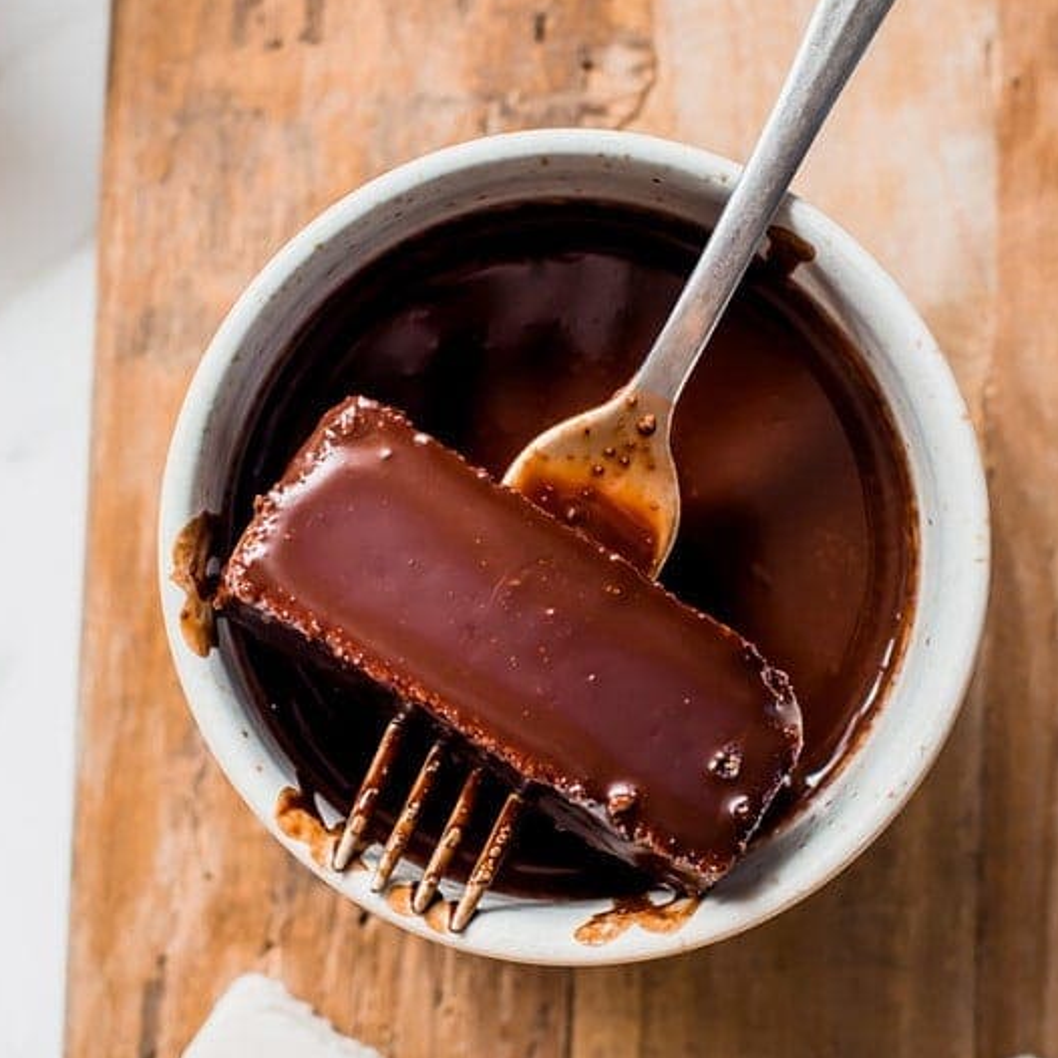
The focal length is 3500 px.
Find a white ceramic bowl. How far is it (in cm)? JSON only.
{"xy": [890, 369], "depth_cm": 41.8}
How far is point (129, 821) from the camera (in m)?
0.459
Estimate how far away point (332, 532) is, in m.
0.401
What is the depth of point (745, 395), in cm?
43.7
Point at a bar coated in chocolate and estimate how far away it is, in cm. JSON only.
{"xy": [521, 638], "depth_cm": 40.0}
